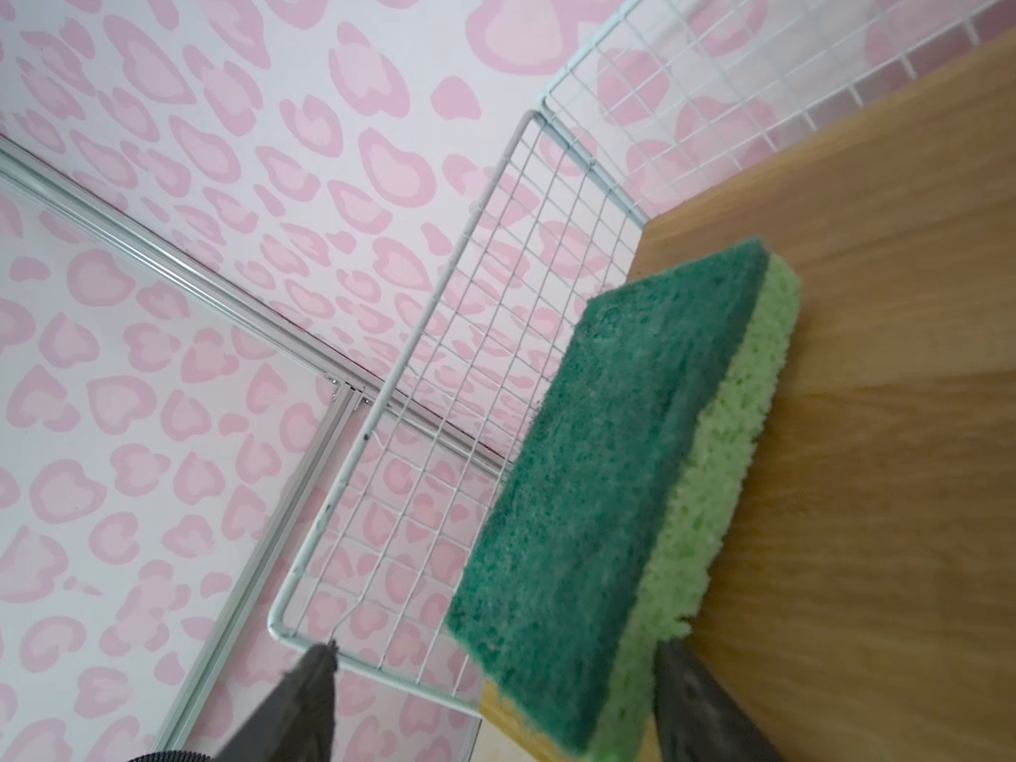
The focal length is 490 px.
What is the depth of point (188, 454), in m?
0.67
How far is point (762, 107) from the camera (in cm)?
27.2
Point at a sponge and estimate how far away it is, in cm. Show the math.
Position in the image: (610, 514)
Opposite edges: (528, 717), (721, 252)
Size in the image = √((721 - 528)² + (717 - 252)²) = 503 px
Real size ≈ 11.5 cm
Depth = focal length · real size / size in the image = 490 · 11.5 / 503 = 11.2 cm
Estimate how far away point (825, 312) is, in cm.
12.1
